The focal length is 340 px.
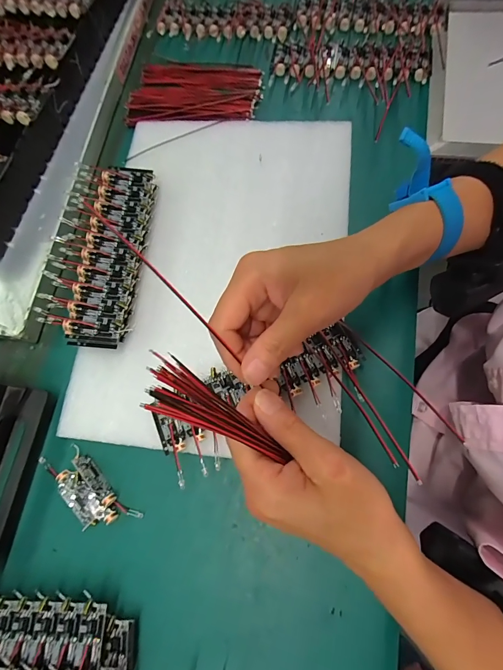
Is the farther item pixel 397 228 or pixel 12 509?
pixel 12 509

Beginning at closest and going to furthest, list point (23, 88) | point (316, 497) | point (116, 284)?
1. point (316, 497)
2. point (116, 284)
3. point (23, 88)

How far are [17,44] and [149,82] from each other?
4.94 inches

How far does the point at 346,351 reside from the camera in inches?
10.10

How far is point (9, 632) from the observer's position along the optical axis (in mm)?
221

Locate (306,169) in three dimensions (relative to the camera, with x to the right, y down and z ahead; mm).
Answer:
(50, -151, 306)

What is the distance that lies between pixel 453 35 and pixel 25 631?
1.089 meters

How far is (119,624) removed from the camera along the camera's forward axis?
0.224m

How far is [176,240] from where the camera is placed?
30.9 centimetres

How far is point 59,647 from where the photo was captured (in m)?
0.215

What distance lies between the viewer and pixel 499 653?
0.570 feet

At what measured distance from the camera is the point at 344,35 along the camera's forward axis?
1.190 feet

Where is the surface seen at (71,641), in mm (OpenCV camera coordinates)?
(-115, 196, 215)

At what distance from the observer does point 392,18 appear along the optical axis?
362 mm

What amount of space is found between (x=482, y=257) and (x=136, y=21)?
1.509 feet

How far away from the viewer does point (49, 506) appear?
263 mm

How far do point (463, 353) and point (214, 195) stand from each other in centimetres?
31.0

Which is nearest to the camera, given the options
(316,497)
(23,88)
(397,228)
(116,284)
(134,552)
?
(316,497)

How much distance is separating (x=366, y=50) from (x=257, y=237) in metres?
0.250

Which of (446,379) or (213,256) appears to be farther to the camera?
(446,379)

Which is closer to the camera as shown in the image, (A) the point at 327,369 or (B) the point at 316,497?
(B) the point at 316,497

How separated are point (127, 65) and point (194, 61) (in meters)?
0.077

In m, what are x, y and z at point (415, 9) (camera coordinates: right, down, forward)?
(0.179, -0.356, 0.367)
